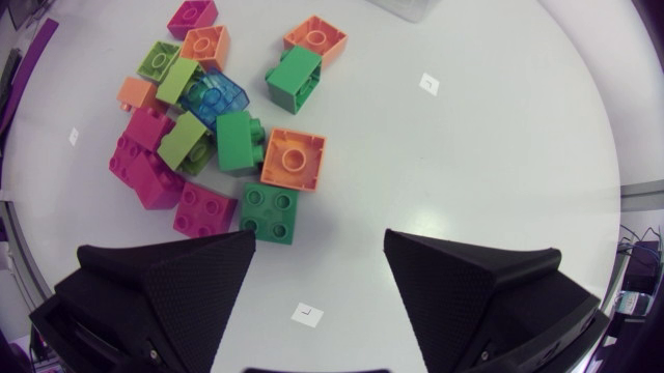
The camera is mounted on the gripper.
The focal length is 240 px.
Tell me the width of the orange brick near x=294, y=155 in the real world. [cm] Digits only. 3.2
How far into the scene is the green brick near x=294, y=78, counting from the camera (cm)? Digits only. 12.4
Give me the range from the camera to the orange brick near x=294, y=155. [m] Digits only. 0.133
